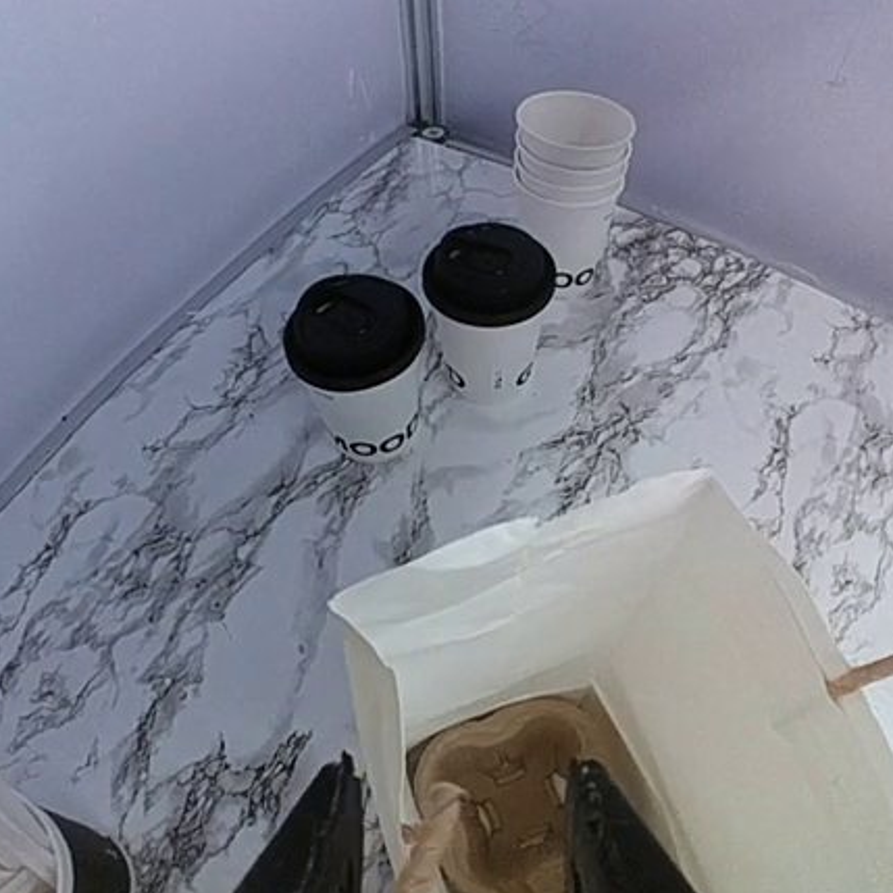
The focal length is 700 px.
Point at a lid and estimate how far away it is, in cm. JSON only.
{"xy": [488, 273], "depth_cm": 44.4}
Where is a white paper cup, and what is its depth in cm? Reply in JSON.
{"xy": [571, 128], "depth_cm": 50.2}
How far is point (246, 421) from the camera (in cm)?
53.4
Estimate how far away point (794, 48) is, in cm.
51.7
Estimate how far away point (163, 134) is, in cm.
52.2
